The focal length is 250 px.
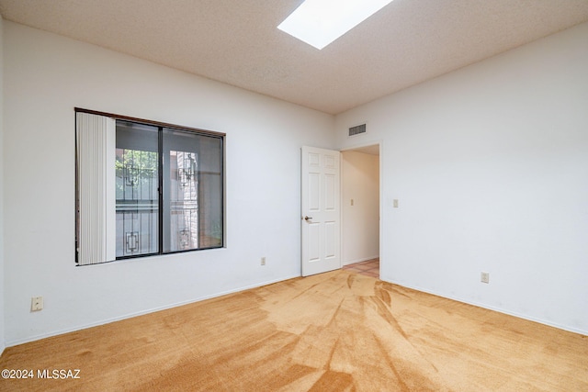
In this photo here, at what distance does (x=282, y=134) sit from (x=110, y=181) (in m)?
2.32

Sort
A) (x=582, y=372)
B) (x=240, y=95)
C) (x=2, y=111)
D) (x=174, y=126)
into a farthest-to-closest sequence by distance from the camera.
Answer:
(x=240, y=95) → (x=174, y=126) → (x=2, y=111) → (x=582, y=372)

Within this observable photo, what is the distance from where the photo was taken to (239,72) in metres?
3.07

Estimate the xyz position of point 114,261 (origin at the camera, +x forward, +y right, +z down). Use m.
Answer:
(2.57, -1.83, 0.67)

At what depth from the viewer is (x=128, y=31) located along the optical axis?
2330 millimetres

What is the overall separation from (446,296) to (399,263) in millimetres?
711

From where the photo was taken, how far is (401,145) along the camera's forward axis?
3.65 metres

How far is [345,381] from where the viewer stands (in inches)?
66.2

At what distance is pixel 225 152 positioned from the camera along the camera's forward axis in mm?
3348

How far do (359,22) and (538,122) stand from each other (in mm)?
2047

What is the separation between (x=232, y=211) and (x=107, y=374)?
1.99 metres

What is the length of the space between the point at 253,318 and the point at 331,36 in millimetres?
2933

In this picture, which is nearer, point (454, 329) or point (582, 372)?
point (582, 372)

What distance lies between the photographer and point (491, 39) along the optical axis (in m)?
2.48

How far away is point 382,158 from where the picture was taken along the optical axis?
388 centimetres

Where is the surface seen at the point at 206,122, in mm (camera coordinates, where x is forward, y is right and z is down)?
(3207, -1116, -935)

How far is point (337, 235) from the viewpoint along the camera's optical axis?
14.8 ft

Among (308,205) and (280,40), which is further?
(308,205)

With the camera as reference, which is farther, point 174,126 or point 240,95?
point 240,95

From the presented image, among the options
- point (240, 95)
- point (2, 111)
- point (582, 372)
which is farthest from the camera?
point (240, 95)

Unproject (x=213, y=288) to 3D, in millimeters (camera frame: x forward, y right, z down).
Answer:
(3195, -1019, 1176)

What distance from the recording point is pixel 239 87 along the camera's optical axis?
11.4 ft

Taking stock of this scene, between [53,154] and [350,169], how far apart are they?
162 inches
